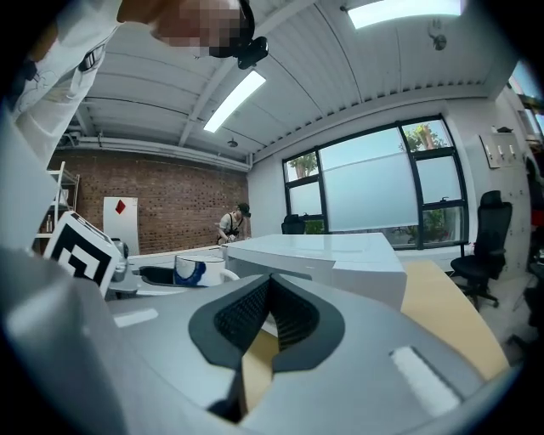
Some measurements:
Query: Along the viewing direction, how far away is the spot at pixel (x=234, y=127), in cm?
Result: 211.7 centimeters
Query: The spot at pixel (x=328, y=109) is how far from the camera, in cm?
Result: 172.8 centimeters
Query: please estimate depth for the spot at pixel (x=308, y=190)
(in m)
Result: 2.647 meters
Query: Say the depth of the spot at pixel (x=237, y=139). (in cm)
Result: 255.7 centimeters
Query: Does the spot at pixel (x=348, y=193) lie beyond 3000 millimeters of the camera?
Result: no
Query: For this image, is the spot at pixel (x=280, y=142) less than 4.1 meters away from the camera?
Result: yes
